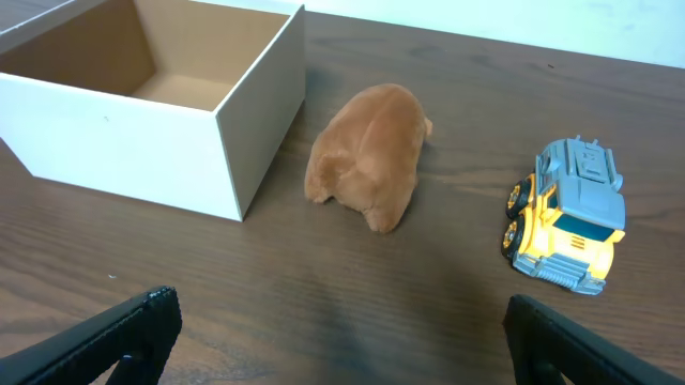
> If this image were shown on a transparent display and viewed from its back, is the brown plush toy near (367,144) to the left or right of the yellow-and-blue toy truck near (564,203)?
Right
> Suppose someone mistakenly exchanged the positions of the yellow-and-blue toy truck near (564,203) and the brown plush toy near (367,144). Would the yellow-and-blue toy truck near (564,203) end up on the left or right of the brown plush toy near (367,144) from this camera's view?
Left
